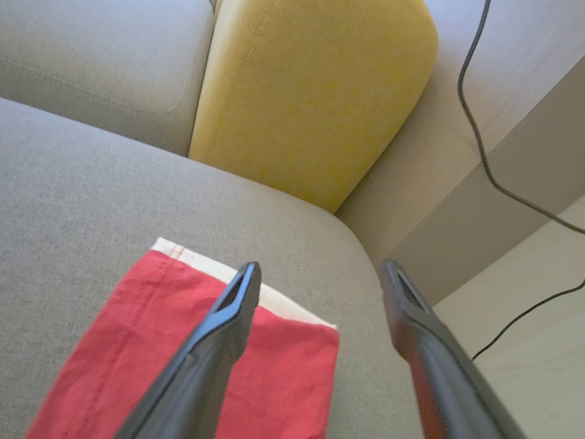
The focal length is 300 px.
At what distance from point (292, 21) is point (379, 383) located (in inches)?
18.41

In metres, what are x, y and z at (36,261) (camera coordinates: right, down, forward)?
(-0.190, 0.031, 0.231)

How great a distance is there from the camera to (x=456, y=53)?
0.51 metres

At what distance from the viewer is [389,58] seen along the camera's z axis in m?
0.45

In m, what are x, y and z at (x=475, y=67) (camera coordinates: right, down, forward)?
(0.288, -0.239, 0.466)

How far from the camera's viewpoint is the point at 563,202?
45.4cm

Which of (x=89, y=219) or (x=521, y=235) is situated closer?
(x=89, y=219)

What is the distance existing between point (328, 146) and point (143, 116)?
0.32m

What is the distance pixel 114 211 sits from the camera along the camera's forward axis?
30.5cm

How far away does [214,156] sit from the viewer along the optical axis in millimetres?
551

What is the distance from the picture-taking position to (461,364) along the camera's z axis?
63 millimetres

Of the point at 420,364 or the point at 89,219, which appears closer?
the point at 420,364

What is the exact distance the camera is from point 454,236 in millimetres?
490

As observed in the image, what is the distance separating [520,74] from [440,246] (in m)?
0.27

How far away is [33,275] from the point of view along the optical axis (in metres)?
0.22

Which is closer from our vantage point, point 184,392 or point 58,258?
point 184,392

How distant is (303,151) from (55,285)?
389 millimetres

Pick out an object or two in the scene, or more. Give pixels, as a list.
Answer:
- thin black cable [532, 206]
